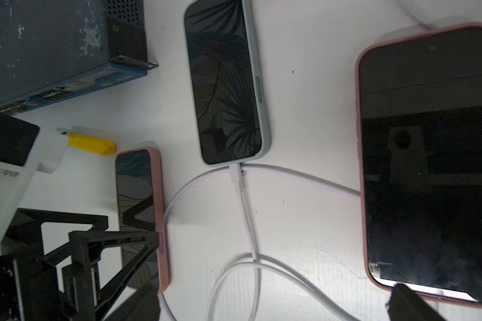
(1) Need the left-right offset of the pink-cased phone at (446, 299) wrt the fingertips.
(A) left 10 cm
(B) right 10 cm
Solution: (B)
(2) How deep is the pink-cased phone at (446, 299) relative to the fingertips, in the gripper's pointing direction?
(A) 3 cm
(B) 2 cm
Solution: (A)
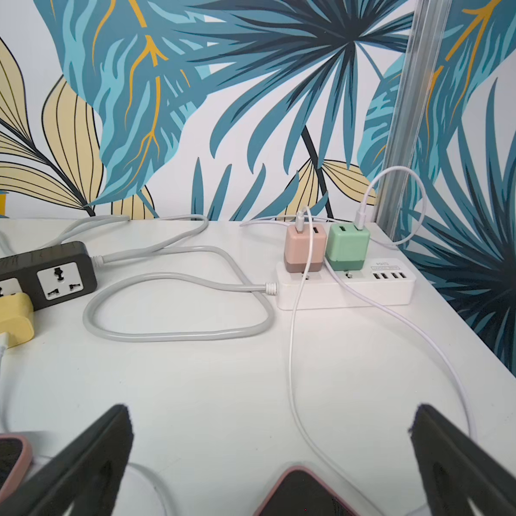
(3) Need the left-right offset of the yellow charger at (3, 314) wrt the fingertips.
(A) right 24 cm
(B) left 24 cm
Solution: (B)
(4) How deep is the yellow charger at (3, 314) relative to the fingertips, in the gripper's pointing direction?
(A) 14 cm
(B) 20 cm
(C) 43 cm
(D) 30 cm
Solution: (A)
